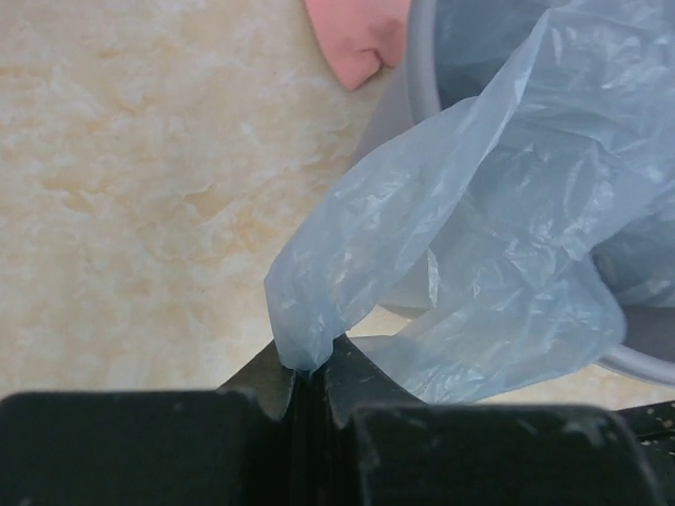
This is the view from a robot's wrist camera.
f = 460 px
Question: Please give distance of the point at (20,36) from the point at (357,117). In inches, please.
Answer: 12.6 inches

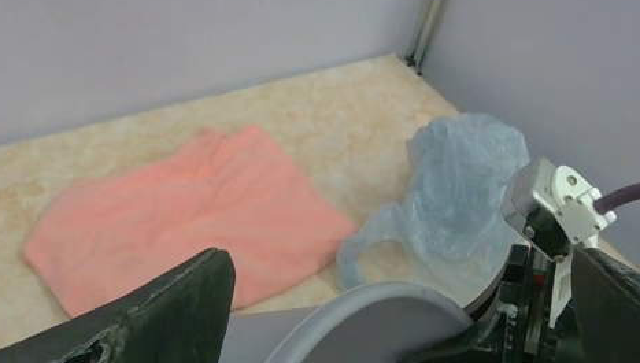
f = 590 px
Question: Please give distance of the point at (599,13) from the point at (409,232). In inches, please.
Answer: 18.1 inches

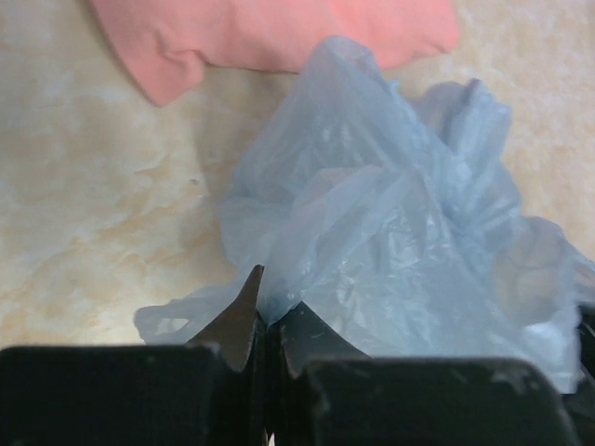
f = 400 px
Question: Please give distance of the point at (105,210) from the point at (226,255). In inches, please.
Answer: 3.5 inches

